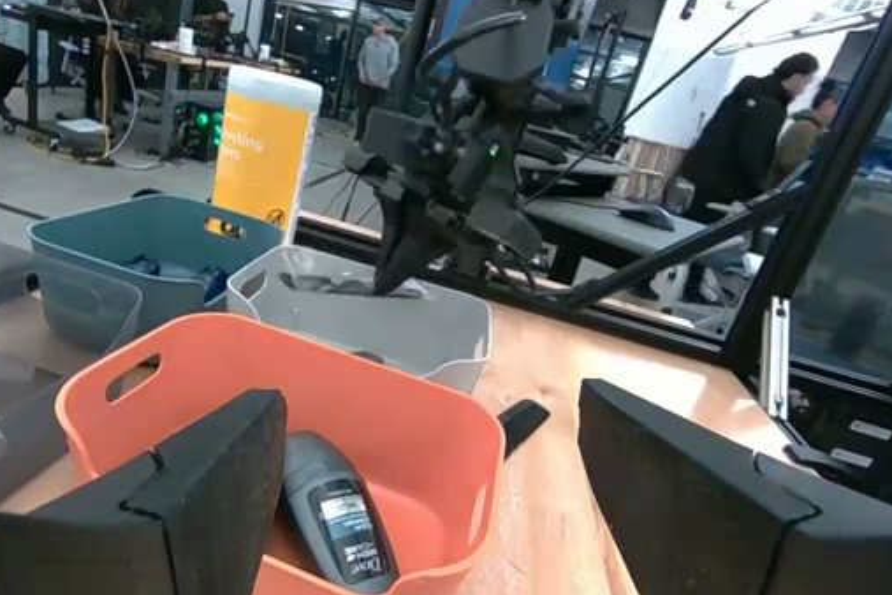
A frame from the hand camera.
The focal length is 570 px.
Q1. Say whether the orange bin at (417, 435) is less than 0.2 m from the pincer tips. (Y/N)
A1. N

